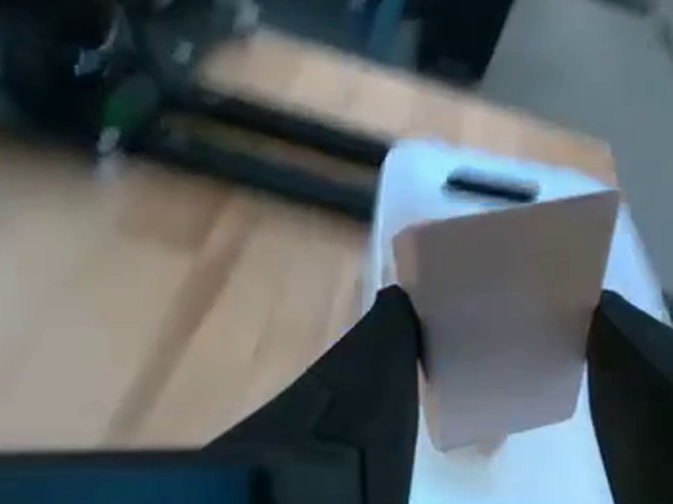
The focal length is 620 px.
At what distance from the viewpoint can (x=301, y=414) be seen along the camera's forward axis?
0.216 feet

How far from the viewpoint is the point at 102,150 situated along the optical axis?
1.249 ft

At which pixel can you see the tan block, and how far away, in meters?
(501, 313), 0.095 meters

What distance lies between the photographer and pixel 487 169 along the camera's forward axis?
13.79 inches

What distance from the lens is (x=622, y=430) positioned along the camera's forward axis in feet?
0.269

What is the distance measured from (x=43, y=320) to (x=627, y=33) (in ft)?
10.612

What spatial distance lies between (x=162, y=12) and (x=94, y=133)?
125mm

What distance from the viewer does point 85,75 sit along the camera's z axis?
1.276 ft

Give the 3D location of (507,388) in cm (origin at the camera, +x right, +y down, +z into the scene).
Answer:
(3.0, 2.4, 10.5)

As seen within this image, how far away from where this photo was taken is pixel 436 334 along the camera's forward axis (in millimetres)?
97

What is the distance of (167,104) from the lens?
416 mm

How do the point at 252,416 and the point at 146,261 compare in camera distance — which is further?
the point at 146,261

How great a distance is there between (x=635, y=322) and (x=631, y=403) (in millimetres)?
12

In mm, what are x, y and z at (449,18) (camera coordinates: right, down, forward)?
(390, -807, 2068)

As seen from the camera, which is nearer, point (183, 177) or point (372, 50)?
point (183, 177)

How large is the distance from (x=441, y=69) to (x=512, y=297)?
2208 millimetres

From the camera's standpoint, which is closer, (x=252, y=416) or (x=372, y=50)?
(x=252, y=416)

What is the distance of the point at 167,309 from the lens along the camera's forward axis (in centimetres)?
33.2
